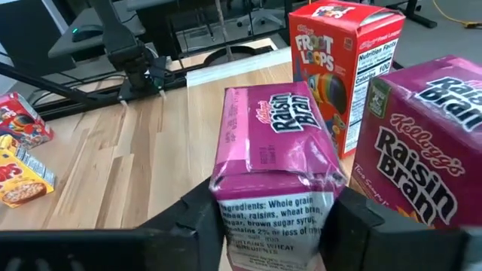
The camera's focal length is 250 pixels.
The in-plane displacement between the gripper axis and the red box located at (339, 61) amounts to 6 cm right and 4 cm up.
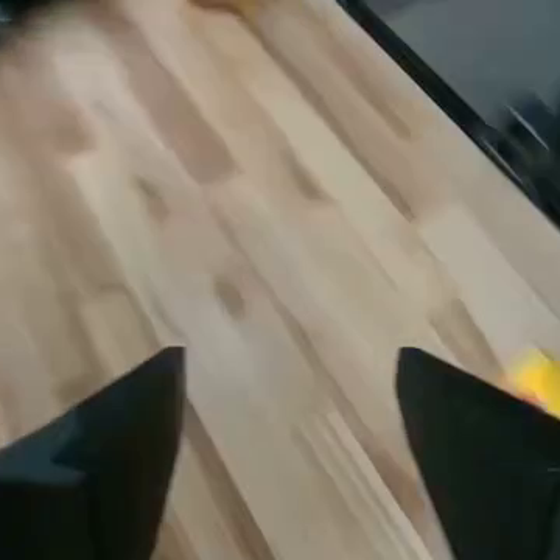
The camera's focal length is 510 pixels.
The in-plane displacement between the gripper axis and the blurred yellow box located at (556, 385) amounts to 13 cm right and 7 cm down.
